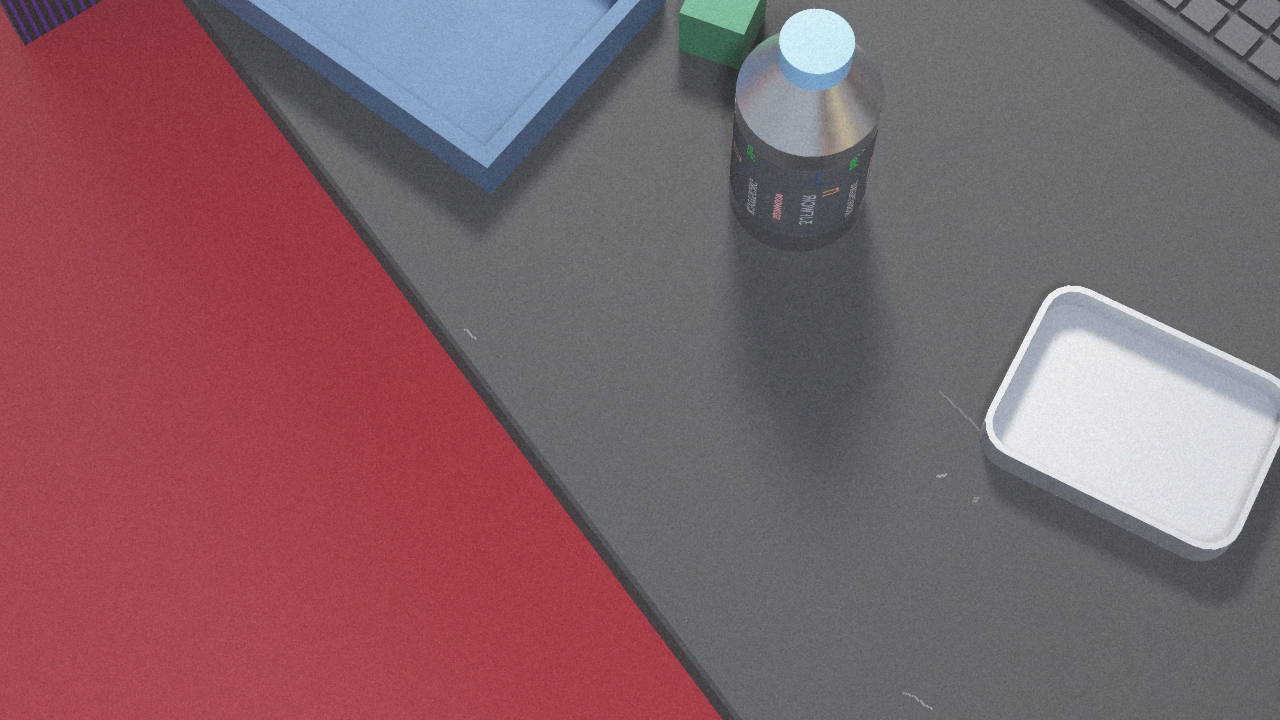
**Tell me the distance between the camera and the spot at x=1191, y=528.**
From where the picture was taken, the spot at x=1191, y=528 is about 86.5 cm away.

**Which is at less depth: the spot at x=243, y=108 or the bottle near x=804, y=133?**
Of the spot at x=243, y=108 and the bottle near x=804, y=133, the shallower in depth is the bottle near x=804, y=133.

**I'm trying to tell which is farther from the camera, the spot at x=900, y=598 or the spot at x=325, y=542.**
Of the spot at x=900, y=598 and the spot at x=325, y=542, the more remote from the camera is the spot at x=325, y=542.

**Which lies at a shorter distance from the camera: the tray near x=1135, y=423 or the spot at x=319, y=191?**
In the comparison between the tray near x=1135, y=423 and the spot at x=319, y=191, the closer to the camera is the tray near x=1135, y=423.

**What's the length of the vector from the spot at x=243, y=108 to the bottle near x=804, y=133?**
The straight-line distance between the spot at x=243, y=108 and the bottle near x=804, y=133 is 123.3 cm.

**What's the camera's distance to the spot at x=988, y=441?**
The spot at x=988, y=441 sits 87.0 cm from the camera.

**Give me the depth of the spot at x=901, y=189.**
The spot at x=901, y=189 appears at a camera distance of 93.1 cm.

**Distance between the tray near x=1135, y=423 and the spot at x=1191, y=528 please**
The vector from the tray near x=1135, y=423 to the spot at x=1191, y=528 has a length of 5.1 cm.

